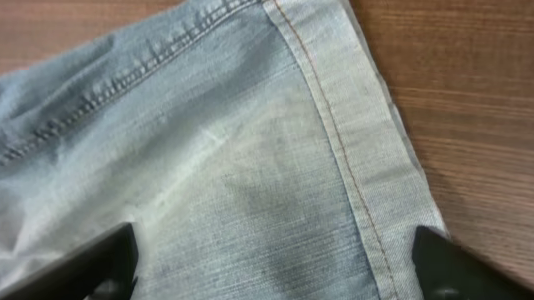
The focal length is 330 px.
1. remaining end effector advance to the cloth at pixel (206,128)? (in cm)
About 9.6cm
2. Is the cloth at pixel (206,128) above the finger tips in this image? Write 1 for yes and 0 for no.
1
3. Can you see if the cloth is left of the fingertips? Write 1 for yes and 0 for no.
1
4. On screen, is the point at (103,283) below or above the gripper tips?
Below
